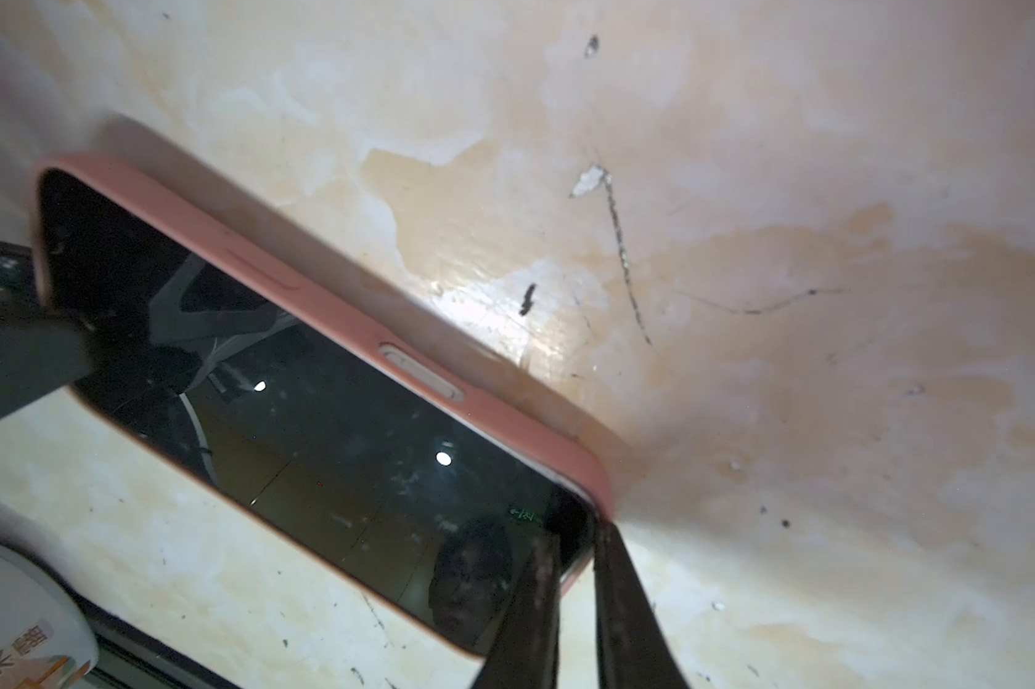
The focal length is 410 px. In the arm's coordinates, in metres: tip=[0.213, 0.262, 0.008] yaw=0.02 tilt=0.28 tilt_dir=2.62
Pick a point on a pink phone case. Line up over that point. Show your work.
Pink phone case: at (108, 175)
Where the gripper would land: (570, 543)
Gap right in the picture: about -0.101 m
Gap up in the picture: about 0.076 m
Picture right, in the arm's axes = (cos(yaw), sin(yaw)) = (cos(0.02), sin(0.02)) = (1.000, 0.020)
Picture up, in the arm's axes = (-sin(yaw), cos(yaw)) = (-0.020, 1.000)
Move = gap right * picture right + gap up * picture up = -0.101 * (1.000, 0.020) + 0.076 * (-0.020, 1.000) = (-0.103, 0.074) m
Goal = tip + move = (0.213, 0.262) + (-0.103, 0.074) = (0.110, 0.336) m
Length of the move = sqrt((-0.103)^2 + 0.074^2) = 0.127 m
Lined up before the move (within 0.02 m)? 0.127 >= 0.02, so no
